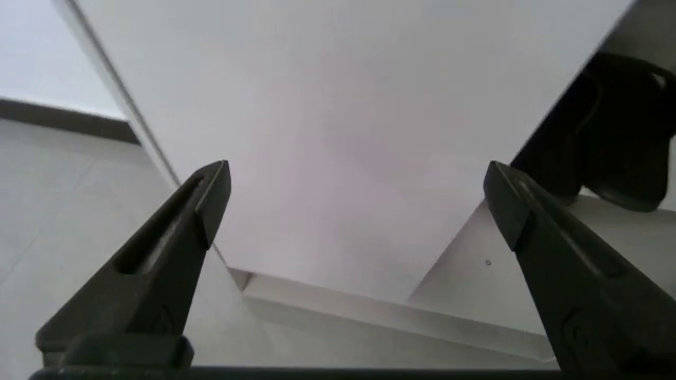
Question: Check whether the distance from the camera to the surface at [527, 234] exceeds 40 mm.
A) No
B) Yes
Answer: B

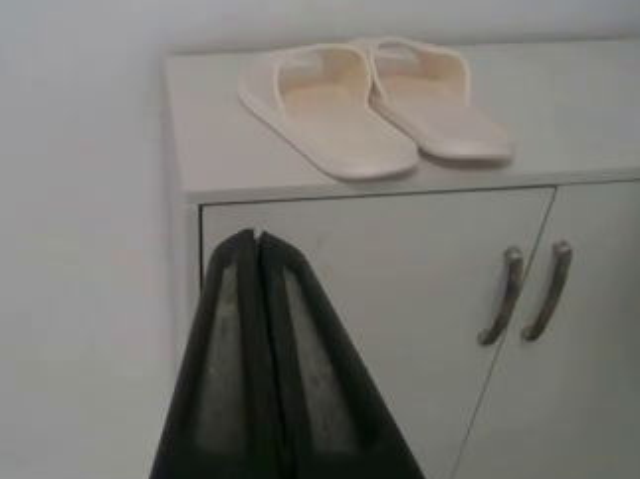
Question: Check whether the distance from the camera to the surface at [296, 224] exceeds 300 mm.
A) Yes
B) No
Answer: A

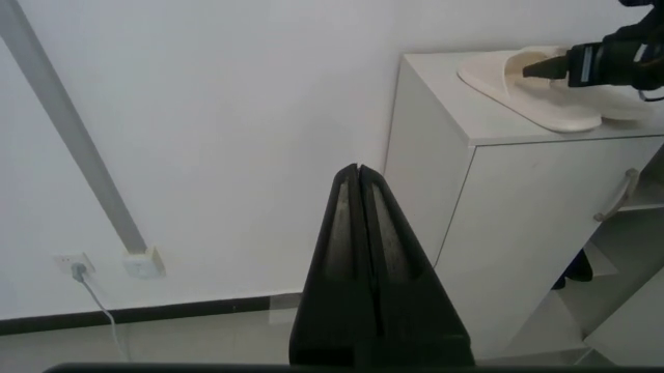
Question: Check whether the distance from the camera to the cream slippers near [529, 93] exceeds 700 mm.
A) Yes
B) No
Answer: B

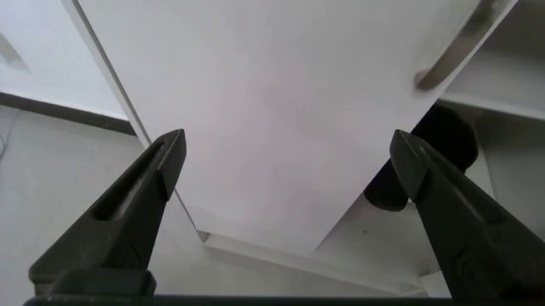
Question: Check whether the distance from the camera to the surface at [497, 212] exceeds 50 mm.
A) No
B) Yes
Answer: B

